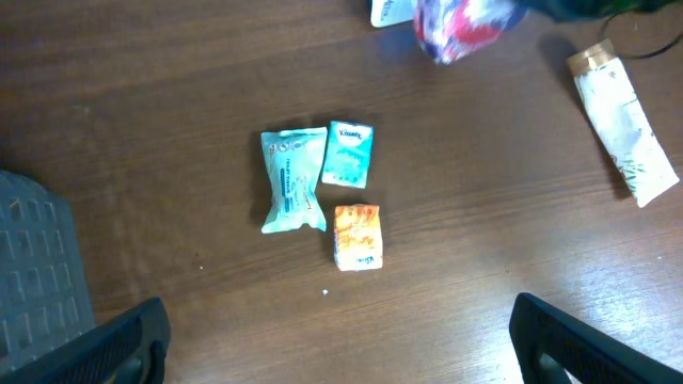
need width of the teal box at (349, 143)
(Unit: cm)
5.2 cm, roughly.

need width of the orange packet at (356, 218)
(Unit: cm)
5.4 cm, roughly.

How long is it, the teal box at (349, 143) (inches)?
About 2.9 in.

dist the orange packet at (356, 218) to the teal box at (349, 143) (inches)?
My estimate is 3.5 in.

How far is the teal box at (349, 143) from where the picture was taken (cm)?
It's roughly 41.1 cm from the lens.

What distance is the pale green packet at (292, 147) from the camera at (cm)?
39.5 cm, roughly.

